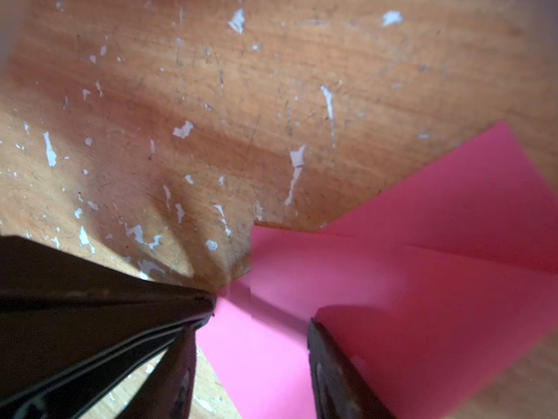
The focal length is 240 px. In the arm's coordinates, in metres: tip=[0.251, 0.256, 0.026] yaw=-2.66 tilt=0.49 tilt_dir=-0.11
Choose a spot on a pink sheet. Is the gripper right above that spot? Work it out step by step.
Pink sheet: pixel (476, 206)
Spot straight below the gripper: (264, 319)
Offset right in the image: about 0.066 m
Offset up in the image: about 0.053 m
Image right, in the arm's axes = (cos(yaw), sin(yaw)) = (cos(-2.66), sin(-2.66)) = (-0.886, -0.463)
Image up, in the arm's axes = (-sin(yaw), cos(yaw)) = (0.463, -0.886)
Move = offset right * image right + offset up * image up = 0.066 * (-0.886, -0.463) + 0.053 * (0.463, -0.886) = (-0.034, -0.078) m
New position = tip + move = (0.251, 0.256) + (-0.034, -0.078) = (0.217, 0.178) m
Length of the move = sqrt((-0.034)^2 + (-0.078)^2) = 0.085 m
Lined up (within 0.02 m)? 0.085 >= 0.02, so no
